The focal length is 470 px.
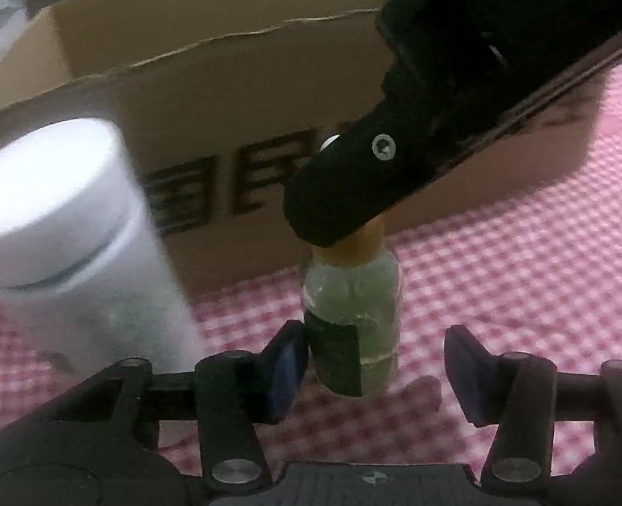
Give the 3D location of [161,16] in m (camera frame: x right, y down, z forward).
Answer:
(-0.109, -0.159, 0.287)

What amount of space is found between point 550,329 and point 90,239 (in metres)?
0.167

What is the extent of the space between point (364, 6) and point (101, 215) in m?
0.308

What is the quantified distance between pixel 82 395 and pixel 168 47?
283 millimetres

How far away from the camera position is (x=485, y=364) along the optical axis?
9.9 cm

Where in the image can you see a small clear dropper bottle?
[354,313]

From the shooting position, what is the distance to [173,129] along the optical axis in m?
0.133

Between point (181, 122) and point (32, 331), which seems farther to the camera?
point (181, 122)

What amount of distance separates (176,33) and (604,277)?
1.000 feet

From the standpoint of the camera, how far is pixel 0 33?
4.248 feet

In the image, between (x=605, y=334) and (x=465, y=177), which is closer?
(x=605, y=334)

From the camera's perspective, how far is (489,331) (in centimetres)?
17.8

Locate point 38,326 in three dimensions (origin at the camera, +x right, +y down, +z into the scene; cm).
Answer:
(-6.6, 1.8, 9.9)

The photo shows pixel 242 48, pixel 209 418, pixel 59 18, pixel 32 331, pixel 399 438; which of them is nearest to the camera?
pixel 209 418

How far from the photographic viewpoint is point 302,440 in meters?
0.154

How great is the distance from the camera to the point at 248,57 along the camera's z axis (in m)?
0.125

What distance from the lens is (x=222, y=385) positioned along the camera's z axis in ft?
0.296

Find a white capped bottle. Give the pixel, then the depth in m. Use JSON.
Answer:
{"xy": [73, 243], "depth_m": 0.093}

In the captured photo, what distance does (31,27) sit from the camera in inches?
8.49
